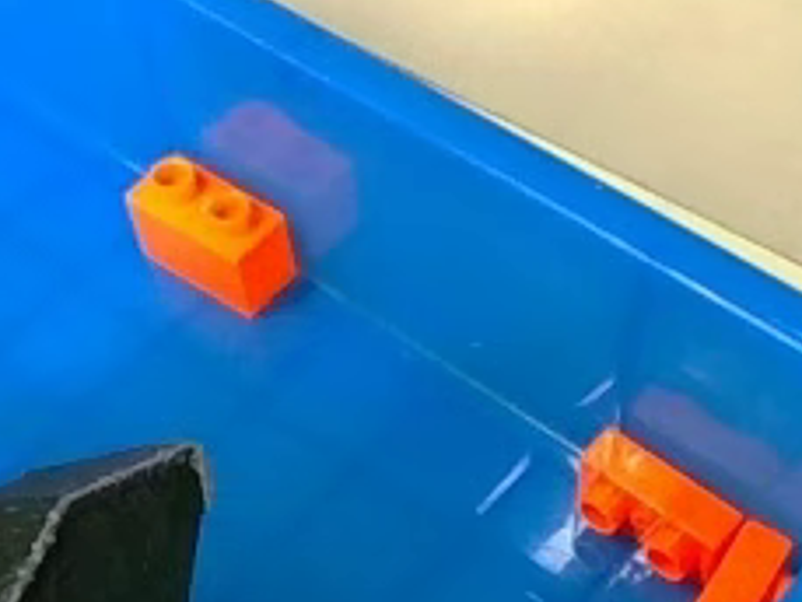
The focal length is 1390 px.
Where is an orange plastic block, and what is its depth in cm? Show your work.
Location: (215, 236)
Opposite edges: (135, 188), (289, 279)
Size in pixels = √((289 − 135)² + (279 − 188)²) = 179 px
True size ≈ 3.3 cm
Depth = focal length × true size / size in pixels = 1390 × 3.3 / 179 = 25.6 cm
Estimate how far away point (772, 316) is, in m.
0.195
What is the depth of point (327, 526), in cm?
23.5
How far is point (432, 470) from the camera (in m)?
0.241
